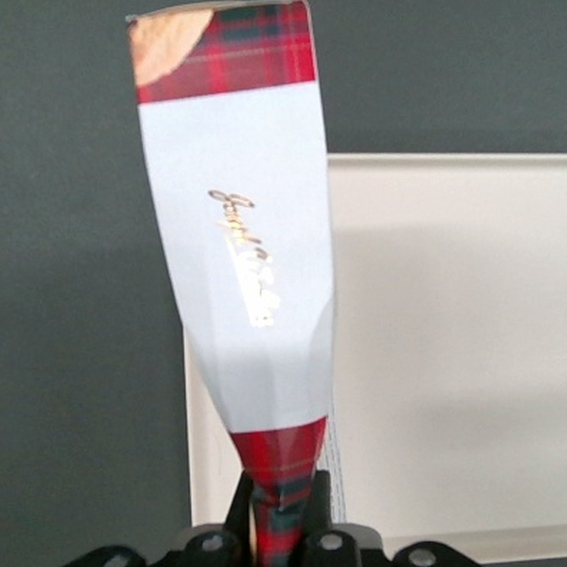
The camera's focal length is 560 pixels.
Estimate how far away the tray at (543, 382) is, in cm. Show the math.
Actual size ~ 28.4 cm
Opposite edges: (545, 156), (545, 556)
Apparent size = 556 - 156 = 400 px
Distance = focal length * actual size / apparent size = 560 * 28.4 / 400 = 39.8 cm
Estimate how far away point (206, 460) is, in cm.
37.2
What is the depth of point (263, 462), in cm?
12.2
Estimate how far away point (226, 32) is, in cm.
10.7
